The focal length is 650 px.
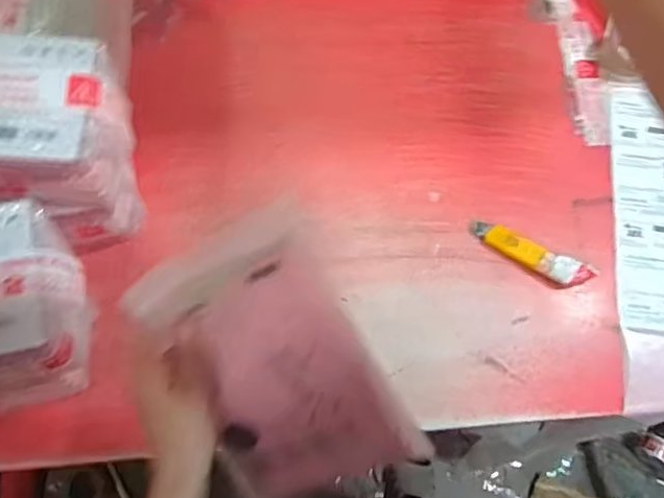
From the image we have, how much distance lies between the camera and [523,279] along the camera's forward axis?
0.874 metres

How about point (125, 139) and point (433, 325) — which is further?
point (433, 325)

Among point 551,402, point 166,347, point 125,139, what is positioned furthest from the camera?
point 551,402

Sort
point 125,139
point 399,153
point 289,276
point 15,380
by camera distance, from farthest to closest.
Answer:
1. point 399,153
2. point 125,139
3. point 15,380
4. point 289,276

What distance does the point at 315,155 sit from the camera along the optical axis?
91.9 centimetres

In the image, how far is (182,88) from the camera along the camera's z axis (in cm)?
92.9

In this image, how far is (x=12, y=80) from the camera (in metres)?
0.636

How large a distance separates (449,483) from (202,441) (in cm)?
129.3

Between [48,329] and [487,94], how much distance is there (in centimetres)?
69.7

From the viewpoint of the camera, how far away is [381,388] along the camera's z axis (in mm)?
514

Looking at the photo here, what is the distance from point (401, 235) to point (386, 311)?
0.110 metres

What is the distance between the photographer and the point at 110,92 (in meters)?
0.675

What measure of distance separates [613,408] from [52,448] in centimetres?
70.6

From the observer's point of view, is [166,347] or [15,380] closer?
[166,347]

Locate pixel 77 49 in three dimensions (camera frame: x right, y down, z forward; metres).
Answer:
(-0.268, -0.210, 0.674)

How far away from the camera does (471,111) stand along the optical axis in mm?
966

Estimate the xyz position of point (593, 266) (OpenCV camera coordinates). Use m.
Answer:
(0.347, 0.024, 0.873)

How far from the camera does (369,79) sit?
979 millimetres

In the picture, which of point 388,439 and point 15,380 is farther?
point 15,380

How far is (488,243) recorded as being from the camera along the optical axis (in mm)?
887

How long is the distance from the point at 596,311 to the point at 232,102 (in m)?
0.581

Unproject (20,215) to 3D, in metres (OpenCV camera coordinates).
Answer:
(-0.296, -0.032, 0.604)

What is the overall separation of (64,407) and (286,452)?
1.133 feet
